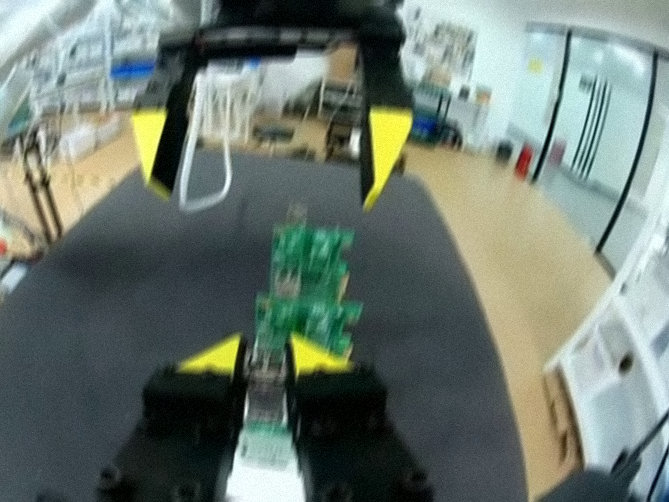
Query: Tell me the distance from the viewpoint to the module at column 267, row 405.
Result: The camera is 0.12 m from the module at column 267, row 405.
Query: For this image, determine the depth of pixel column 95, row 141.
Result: It's 2.28 m away.
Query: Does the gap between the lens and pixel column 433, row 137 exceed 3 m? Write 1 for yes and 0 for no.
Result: 1
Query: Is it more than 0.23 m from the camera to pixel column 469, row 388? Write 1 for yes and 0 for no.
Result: 1
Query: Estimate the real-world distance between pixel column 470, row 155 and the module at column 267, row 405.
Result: Somewhere around 4.40 m.
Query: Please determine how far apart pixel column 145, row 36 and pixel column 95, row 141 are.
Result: 2.01 m or so.
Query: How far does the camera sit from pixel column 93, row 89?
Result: Close to 3.19 m.
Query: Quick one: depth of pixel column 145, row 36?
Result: Looks like 2.90 m.
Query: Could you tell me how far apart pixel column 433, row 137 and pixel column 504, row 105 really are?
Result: Close to 1.63 m.
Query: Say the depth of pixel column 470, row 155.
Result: Around 3.83 m.
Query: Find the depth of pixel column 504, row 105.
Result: Around 4.01 m.
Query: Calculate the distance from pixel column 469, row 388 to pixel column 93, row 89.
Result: 5.50 m or so.
